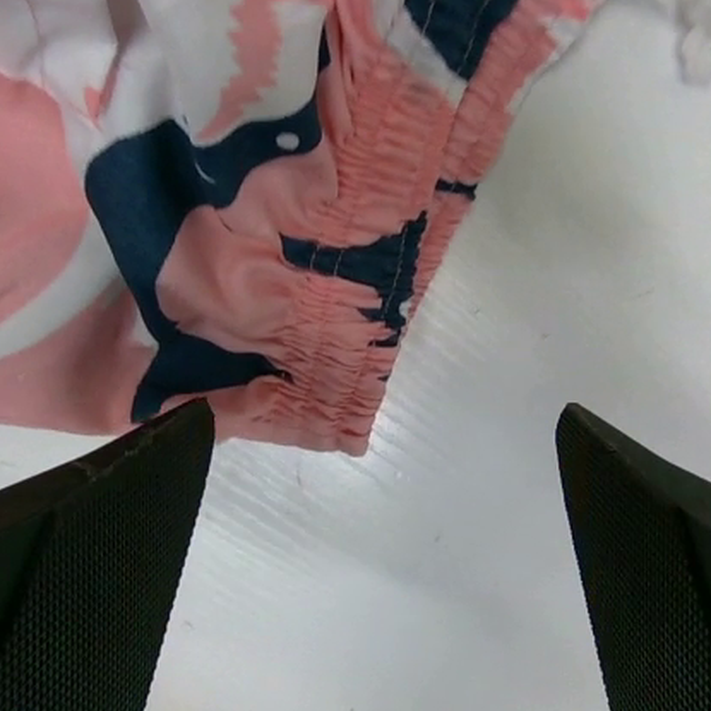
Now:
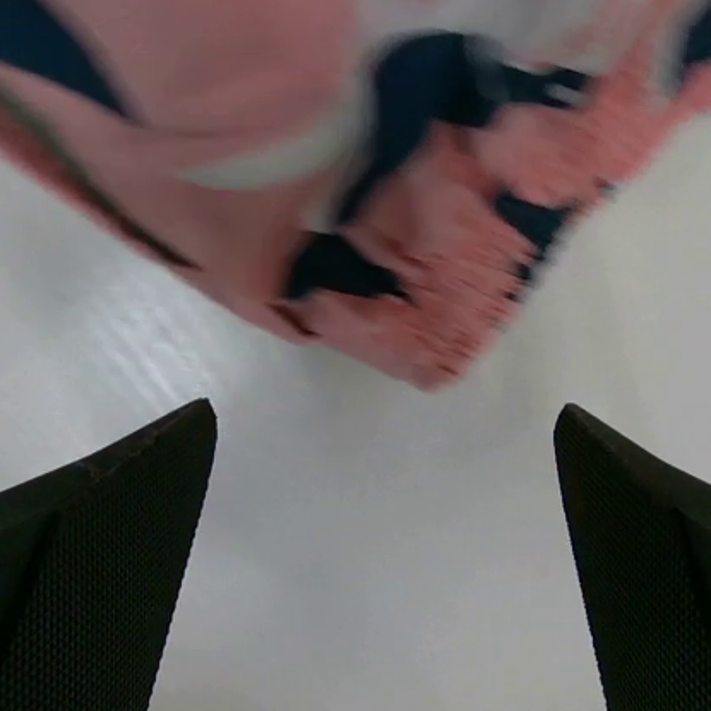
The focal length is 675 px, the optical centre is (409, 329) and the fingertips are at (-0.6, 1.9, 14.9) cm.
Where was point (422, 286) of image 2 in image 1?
[289, 360]
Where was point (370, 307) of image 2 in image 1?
[249, 394]
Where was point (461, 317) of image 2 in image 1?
[341, 378]
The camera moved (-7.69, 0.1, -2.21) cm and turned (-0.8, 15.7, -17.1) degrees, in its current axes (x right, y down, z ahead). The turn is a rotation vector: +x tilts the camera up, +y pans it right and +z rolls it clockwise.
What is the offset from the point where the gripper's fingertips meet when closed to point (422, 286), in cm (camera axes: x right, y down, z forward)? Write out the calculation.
Same point in image 1: (289, 360)
Lens distortion: small
Without the rotation = (289, 360) rotated by (0.8, -15.7, 17.1) degrees = (83, 284)
Shift in x = 83 - 422 = -339 px
Pixels from centre = 83 - 409 = -326 px
Depth = (focal length * move right - pixels from centre * move ahead) / shift = (675 * (-7.69) - (-326) * (-2.21)) / (-339) = (-5190.75 - 720.46) / (-339) = -5911.21 / (-339) = 17.4 cm
Right of the camera = (x - centre x) * depth / focal length = (422 - 409) * 17.4 / 675 = 0.3 cm
Down from the camera = (y - centre y) * depth / focal length = (286 - 329) * 17.4 / 675 = -1.1 cm
Offset = (right, down, depth) - fingertips = (0.3, -1.1, 17.4) - (-0.6, 1.9, 14.9) = (0.9, -3.0, 2.5) cm
Would closing now pinch that exact spot? no
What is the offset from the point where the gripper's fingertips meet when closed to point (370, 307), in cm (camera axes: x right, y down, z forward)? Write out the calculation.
Same point in image 1: (249, 394)
Lens distortion: small
Without the rotation = (249, 394) rotated by (0.8, -15.7, 17.1) degrees = (25, 306)
Shift in x = 25 - 370 = -345 px
Pixels from centre = 25 - 409 = -384 px
Depth = (focal length * move right - pixels from centre * move ahead) / shift = (675 * (-7.69) - (-384) * (-2.21)) / (-345) = (-5190.75 - 848.64) / (-345) = -6039.39 / (-345) = 17.5 cm
Right of the camera = (x - centre x) * depth / focal length = (370 - 409) * 17.5 / 675 = -1.0 cm
Down from the camera = (y - centre y) * depth / focal length = (307 - 329) * 17.5 / 675 = -0.6 cm
Offset = (right, down, depth) - fingertips = (-1.0, -0.6, 17.5) - (-0.6, 1.9, 14.9) = (-0.4, -2.5, 2.6) cm
Would closing now pinch that exact spot? no
